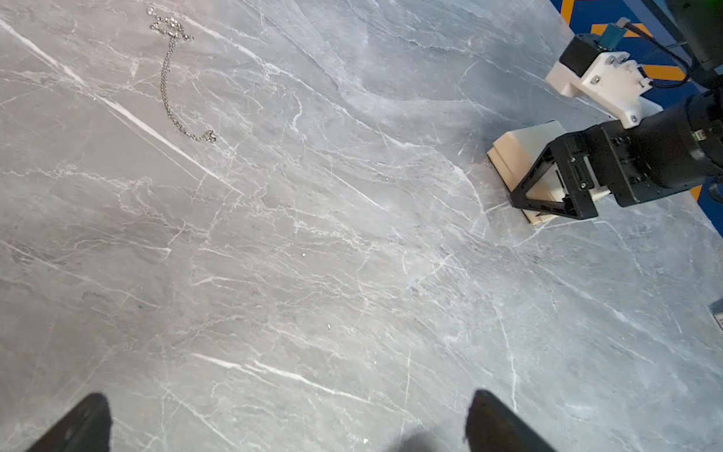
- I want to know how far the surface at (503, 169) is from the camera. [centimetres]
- I'd say 43.8 centimetres.
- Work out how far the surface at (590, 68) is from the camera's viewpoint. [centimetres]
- The surface at (590, 68) sits about 38.1 centimetres away.
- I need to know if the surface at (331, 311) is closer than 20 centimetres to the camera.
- no
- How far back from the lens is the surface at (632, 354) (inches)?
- Somewhere near 16.8 inches.
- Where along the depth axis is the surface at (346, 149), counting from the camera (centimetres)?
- It's 36.1 centimetres away.
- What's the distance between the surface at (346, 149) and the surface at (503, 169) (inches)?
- 7.0 inches
